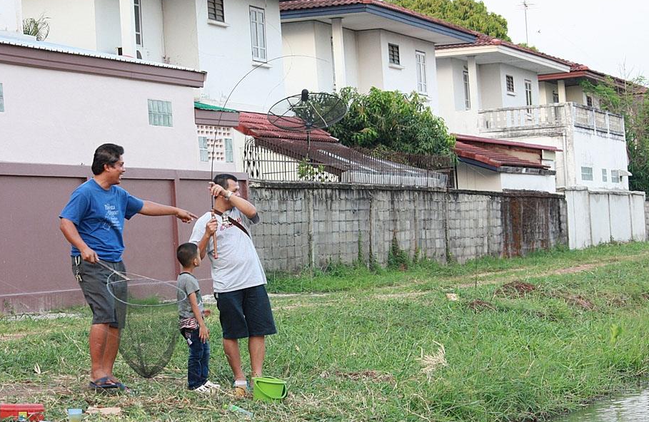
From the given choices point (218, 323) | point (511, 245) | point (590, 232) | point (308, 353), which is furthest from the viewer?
point (590, 232)

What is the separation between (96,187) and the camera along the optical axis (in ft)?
24.7

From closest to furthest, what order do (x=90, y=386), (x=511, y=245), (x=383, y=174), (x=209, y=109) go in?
(x=90, y=386) → (x=209, y=109) → (x=383, y=174) → (x=511, y=245)

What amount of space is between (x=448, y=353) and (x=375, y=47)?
20093 millimetres

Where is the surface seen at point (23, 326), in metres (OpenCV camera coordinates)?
(-3.48, 1.33, 11.31)

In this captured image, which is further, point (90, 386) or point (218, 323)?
point (218, 323)

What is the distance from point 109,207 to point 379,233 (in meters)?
12.9

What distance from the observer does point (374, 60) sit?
94.0ft

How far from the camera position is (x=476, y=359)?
9.15 metres

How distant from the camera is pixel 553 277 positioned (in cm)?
1781

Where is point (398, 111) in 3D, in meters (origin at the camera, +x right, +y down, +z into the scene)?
(1.91, -2.56, 25.15)

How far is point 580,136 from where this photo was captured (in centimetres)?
3338

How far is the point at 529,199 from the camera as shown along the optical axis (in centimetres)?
2637

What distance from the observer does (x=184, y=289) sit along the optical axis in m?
7.57

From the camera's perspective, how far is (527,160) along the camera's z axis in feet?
103

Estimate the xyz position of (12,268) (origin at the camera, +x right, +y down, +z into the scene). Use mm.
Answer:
(-4097, 755, 12851)

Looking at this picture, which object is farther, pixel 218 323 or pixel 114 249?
pixel 218 323

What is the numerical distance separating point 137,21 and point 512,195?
34.8 ft

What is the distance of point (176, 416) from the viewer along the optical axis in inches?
269

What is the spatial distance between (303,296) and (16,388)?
8.35m

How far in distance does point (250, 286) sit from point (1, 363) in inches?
95.4

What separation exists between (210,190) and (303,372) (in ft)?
6.32

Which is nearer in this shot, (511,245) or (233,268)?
(233,268)
